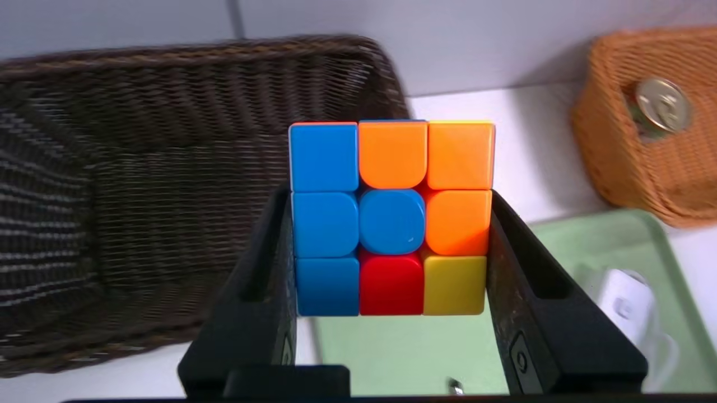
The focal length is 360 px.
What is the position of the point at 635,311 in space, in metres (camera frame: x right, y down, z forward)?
(0.260, 0.101, 0.335)

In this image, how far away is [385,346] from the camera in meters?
0.327

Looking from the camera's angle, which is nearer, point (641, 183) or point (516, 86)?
point (641, 183)

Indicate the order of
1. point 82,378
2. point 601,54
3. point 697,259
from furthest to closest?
1. point 697,259
2. point 601,54
3. point 82,378

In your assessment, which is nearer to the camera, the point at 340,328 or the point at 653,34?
the point at 340,328

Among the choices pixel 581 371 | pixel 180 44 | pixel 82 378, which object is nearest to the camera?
pixel 581 371

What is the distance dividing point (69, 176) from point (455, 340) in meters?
0.368

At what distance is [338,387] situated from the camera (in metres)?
0.062

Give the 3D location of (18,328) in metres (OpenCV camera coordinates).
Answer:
(-0.209, 0.077, 0.221)

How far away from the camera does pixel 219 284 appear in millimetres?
293

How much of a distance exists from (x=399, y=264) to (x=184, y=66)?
0.777ft

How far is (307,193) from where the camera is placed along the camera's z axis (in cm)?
10.8

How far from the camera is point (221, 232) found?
325 millimetres

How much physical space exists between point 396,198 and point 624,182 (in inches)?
13.60

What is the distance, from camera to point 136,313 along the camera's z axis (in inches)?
9.67

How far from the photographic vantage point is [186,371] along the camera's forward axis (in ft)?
0.219

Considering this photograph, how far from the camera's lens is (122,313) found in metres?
0.249

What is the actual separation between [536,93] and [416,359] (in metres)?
0.340

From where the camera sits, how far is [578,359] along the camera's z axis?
0.227ft

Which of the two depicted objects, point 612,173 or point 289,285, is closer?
point 289,285

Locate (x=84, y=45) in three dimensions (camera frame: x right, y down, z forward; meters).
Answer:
(-0.187, -0.108, 0.245)

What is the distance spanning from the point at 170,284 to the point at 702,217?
1.522 feet

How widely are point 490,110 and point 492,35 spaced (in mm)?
111
